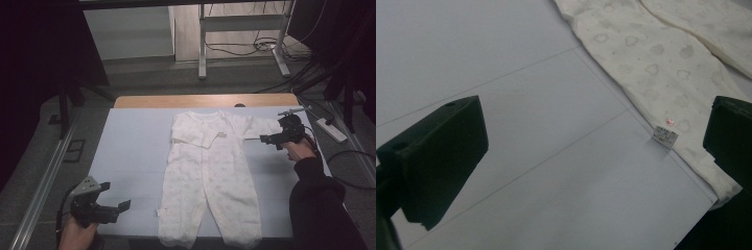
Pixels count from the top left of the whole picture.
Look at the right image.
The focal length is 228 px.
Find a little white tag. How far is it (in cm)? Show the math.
Pixel: (665, 137)
Edges: (654, 131), (675, 141)
Span in the image = sqrt((675 - 654)^2 + (141 - 131)^2) = 23 px
Actual span: about 1.9 cm
Depth = focal length * actual span / span in the image = 228 * 1.9 / 23 = 18.8 cm
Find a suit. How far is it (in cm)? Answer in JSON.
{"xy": [656, 67], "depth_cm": 24.9}
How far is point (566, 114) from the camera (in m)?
0.20
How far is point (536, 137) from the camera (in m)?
0.19
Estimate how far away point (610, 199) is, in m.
0.17
